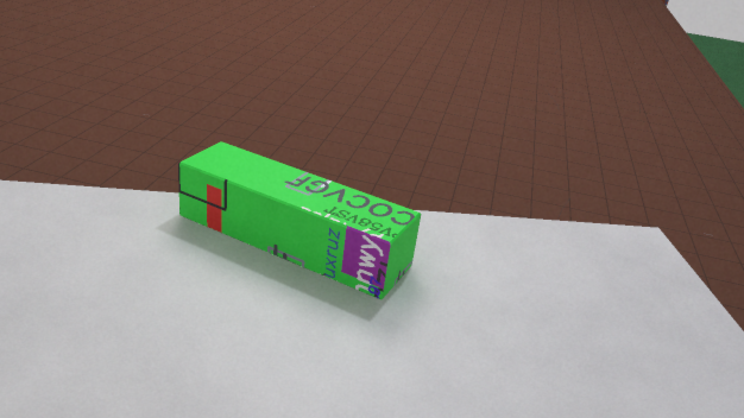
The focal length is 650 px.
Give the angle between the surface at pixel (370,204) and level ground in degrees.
0
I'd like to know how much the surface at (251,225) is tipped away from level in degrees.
90
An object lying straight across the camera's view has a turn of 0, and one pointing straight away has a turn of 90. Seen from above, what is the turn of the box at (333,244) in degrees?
27
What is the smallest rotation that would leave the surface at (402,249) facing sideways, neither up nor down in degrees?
0
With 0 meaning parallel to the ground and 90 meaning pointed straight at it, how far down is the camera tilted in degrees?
30
